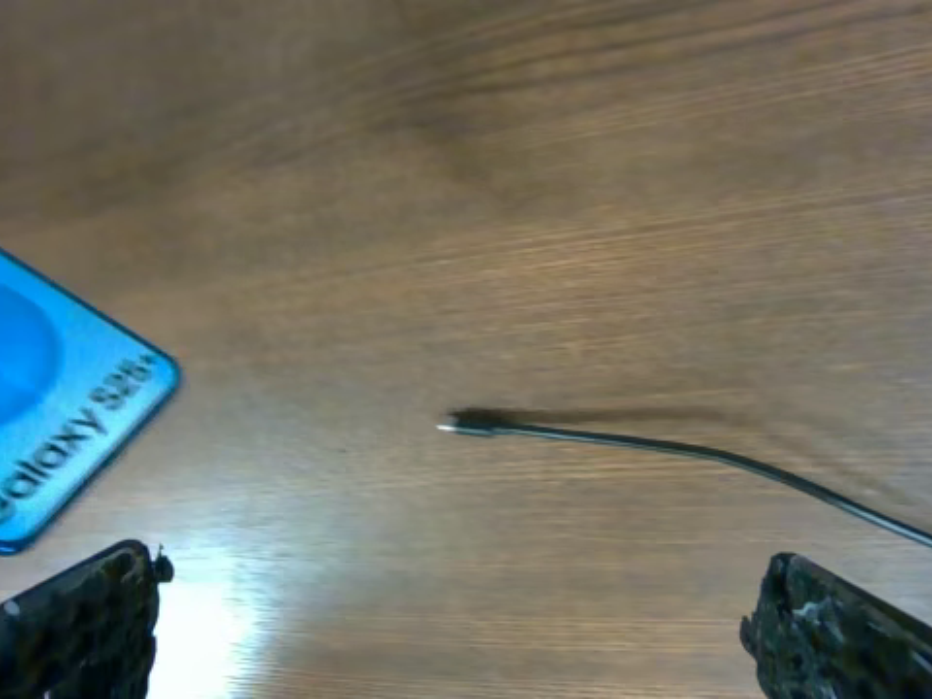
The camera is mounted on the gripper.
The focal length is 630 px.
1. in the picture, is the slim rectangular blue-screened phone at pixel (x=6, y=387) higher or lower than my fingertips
In the picture, the slim rectangular blue-screened phone at pixel (x=6, y=387) appears higher than the fingertips.
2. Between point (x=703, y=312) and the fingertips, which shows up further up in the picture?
In the picture, point (x=703, y=312) appears further up.
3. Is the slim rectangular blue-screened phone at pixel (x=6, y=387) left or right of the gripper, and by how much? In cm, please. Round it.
Estimate: 13 centimeters to the left.
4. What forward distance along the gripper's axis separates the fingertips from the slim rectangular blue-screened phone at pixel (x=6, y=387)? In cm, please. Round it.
That'd be 9 centimeters.
